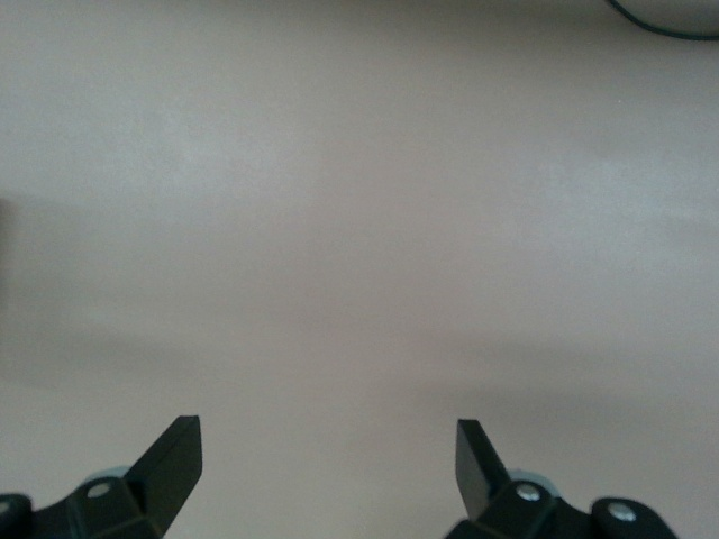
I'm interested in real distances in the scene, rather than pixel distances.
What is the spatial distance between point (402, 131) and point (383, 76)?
72 millimetres

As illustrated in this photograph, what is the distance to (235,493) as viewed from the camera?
1.955ft

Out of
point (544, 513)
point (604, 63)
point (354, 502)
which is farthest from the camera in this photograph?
point (354, 502)

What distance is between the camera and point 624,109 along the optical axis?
0.542 meters

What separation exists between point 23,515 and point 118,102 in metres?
0.572

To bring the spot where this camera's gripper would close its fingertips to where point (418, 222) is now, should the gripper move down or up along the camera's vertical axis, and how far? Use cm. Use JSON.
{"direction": "up", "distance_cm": 12.2}

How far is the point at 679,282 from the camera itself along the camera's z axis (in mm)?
563

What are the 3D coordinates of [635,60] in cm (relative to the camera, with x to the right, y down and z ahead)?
(34.0, -26.3, 53.6)

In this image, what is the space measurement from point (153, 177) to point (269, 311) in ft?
0.744

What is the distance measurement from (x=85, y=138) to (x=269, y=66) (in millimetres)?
252

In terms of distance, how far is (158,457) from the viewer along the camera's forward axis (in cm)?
12.1

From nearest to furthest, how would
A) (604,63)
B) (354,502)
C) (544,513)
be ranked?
(544,513) → (604,63) → (354,502)

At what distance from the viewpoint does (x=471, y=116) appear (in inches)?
21.44

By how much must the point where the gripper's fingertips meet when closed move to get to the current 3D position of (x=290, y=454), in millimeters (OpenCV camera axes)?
(-87, 190, 426)

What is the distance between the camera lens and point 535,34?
21.01 inches

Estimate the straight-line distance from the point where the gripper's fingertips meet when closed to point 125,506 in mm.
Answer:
76

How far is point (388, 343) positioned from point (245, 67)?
39.4 cm

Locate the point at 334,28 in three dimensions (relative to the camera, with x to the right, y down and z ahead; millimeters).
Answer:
(-35, -301, 535)

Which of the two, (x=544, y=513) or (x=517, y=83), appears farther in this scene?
(x=517, y=83)

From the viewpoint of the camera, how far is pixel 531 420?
58.3cm

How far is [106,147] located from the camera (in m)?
0.551

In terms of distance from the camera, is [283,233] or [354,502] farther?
[354,502]

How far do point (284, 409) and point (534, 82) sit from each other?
0.531 metres

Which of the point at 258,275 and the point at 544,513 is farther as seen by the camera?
the point at 258,275

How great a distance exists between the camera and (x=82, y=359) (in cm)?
57.8

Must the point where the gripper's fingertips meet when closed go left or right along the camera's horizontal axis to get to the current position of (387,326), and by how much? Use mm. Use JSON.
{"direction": "right", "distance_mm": 43}

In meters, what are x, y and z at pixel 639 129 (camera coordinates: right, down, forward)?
(0.351, -0.179, 0.544)
